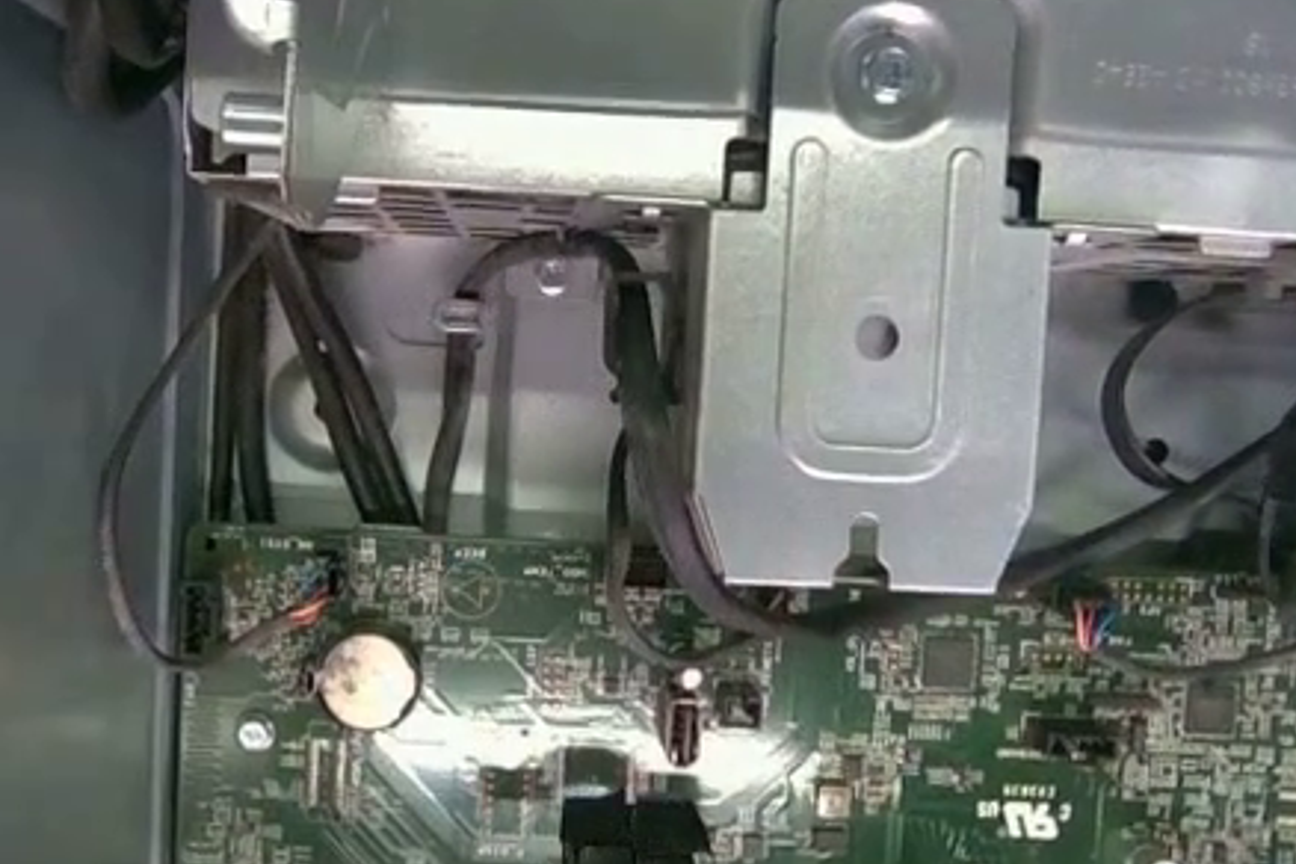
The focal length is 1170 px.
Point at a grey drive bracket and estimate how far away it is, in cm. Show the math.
Position in the image: (871, 347)
Opposite edges: (702, 266), (1045, 279)
Span in pixels = sqrt((1045 - 702)^2 + (279 - 266)^2) = 343 px
Real span ≈ 4.9 cm
Depth = focal length * real span / span in pixels = 1170 * 4.9 / 343 = 16.7 cm
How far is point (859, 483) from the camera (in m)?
0.165
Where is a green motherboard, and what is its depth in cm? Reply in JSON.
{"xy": [951, 770], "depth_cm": 25.4}
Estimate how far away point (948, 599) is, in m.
0.244
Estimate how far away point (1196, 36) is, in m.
0.164
